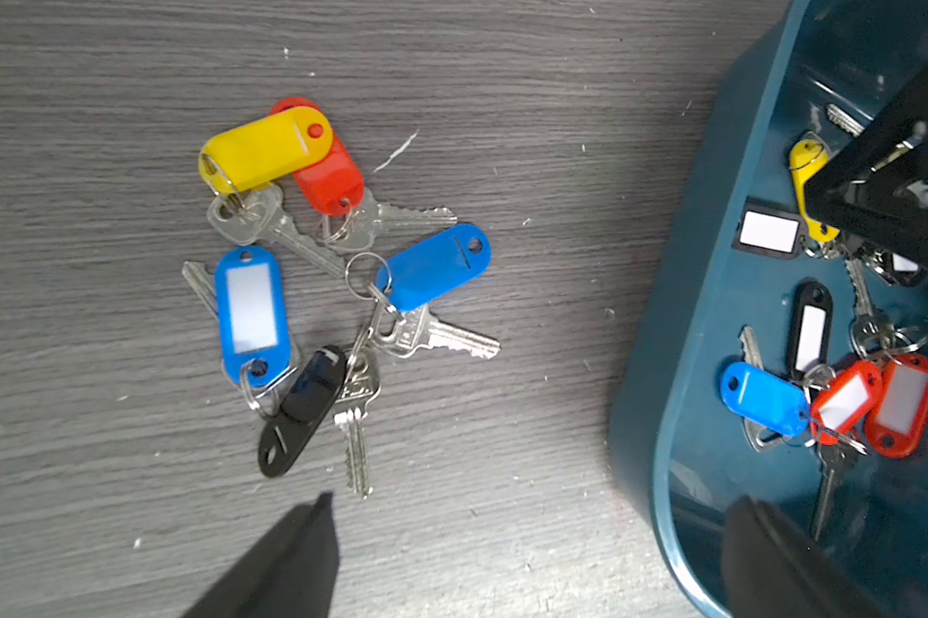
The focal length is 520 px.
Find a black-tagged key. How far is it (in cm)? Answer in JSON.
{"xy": [308, 402], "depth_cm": 18.6}
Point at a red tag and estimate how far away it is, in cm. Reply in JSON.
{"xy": [912, 379], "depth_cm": 25.0}
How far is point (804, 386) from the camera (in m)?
0.25
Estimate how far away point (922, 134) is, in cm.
16.9
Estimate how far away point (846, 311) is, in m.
0.26
